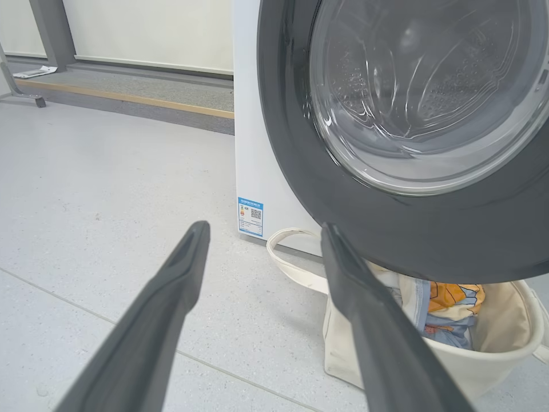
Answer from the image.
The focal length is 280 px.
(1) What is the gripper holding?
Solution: Nothing
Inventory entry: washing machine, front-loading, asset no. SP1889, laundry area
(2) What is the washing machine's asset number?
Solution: The washing machine's asset number is SP1889.
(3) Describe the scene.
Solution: A white front-loading washing machine with a dark round door stands on a pale speckled floor. In front of it is a cream fabric basket with some colorful cloth inside. Two dark gripper fingers reach in from the bottom of the view.
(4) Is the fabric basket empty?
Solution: No, there is cloth in it
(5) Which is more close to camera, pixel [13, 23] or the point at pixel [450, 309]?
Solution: the point at pixel [450, 309]
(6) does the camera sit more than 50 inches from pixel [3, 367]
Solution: no
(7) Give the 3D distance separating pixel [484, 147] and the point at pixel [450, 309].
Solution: 11.1 inches
